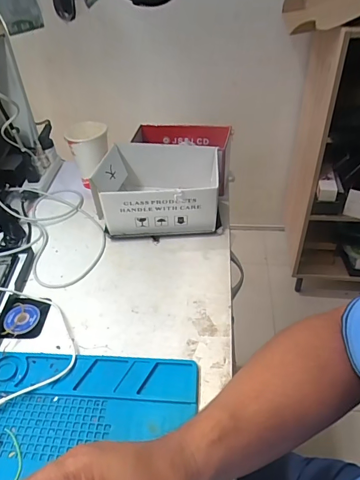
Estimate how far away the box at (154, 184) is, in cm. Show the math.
Edges: (91, 189), (218, 189)
Actual span ≈ 20.9 cm
Apparent span = 218 - 91 = 127 px
Focal length ≈ 380 px
Depth = focal length × actual span / apparent span = 380 × 20.9 / 127 = 62.5 cm
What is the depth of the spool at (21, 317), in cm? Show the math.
Edges: (3, 319), (39, 319)
Actual span ≈ 4.7 cm
Apparent span = 39 - 3 = 36 px
Depth = focal length × actual span / apparent span = 380 × 4.7 / 36 = 49.6 cm
